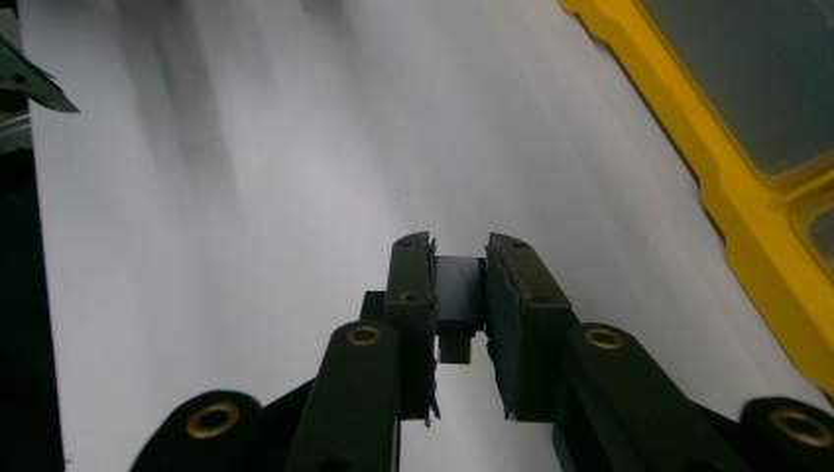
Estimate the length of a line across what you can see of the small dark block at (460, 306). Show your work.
Real size ~ 2.4 cm
Endpoints: (460, 256), (460, 362)
Size in pixels = 362 - 256 = 106 px
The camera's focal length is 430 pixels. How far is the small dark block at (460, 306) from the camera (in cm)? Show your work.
Distance = focal length * real size / size in pixels = 430 * 2.4 / 106 = 9.7 cm
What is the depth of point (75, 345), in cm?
19.0
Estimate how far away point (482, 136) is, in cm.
20.5
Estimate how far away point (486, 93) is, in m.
0.213
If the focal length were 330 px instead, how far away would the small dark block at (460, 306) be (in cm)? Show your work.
Distance = focal length * real size / size in pixels = 330 * 2.4 / 106 = 7.5 cm
